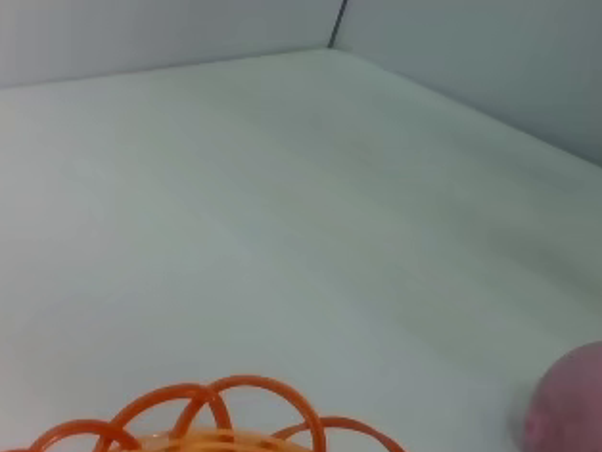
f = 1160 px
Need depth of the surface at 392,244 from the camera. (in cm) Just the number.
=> 61.8
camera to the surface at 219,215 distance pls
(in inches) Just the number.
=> 23.0
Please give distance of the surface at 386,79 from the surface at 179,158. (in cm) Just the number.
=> 31.5
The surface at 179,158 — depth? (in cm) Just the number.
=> 63.5
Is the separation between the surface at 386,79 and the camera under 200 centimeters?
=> yes
